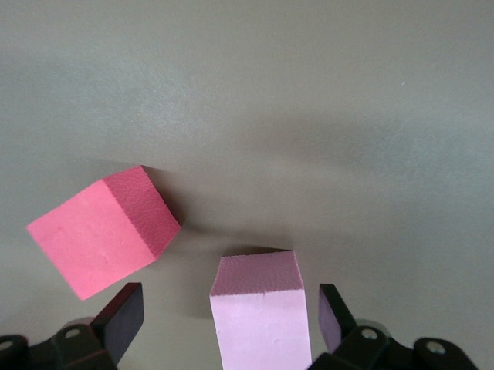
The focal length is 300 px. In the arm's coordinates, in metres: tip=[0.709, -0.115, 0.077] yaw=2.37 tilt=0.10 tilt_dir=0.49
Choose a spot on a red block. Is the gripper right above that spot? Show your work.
Red block: at (105, 231)
Spot straight below the gripper: (239, 246)
Offset right in the image ≈ -0.079 m
Offset up in the image ≈ 0.034 m
Image right, in the arm's axes = (cos(yaw), sin(yaw)) = (cos(2.37), sin(2.37)) = (-0.717, 0.697)
Image up, in the arm's axes = (-sin(yaw), cos(yaw)) = (-0.697, -0.717)
Move = offset right × image right + offset up × image up = -0.079 × (-0.717, 0.697) + 0.034 × (-0.697, -0.717) = (0.033, -0.079) m
Target = tip + move = (0.709, -0.115) + (0.033, -0.079) = (0.742, -0.194) m
Distance to move = √(0.033² + (-0.079)²) = 0.086 m
Lined up (within 0.02 m)? 0.086 ≥ 0.02, so no
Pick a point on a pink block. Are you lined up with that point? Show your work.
Pink block: at (258, 308)
Spot straight below the gripper: (239, 246)
Offset right in the image ≈ 0.015 m
Offset up in the image ≈ -0.019 m
Image right, in the arm's axes = (cos(yaw), sin(yaw)) = (cos(2.37), sin(2.37)) = (-0.717, 0.697)
Image up, in the arm's axes = (-sin(yaw), cos(yaw)) = (-0.697, -0.717)
Move = offset right × image right + offset up × image up = 0.015 × (-0.717, 0.697) + (-0.019) × (-0.697, -0.717) = (0.002, 0.024) m
Target = tip + move = (0.709, -0.115) + (0.002, 0.024) = (0.711, -0.091) m
Distance to move = √(0.002² + 0.024²) = 0.024 m
Lined up (within 0.02 m)? 0.024 ≥ 0.02, so no
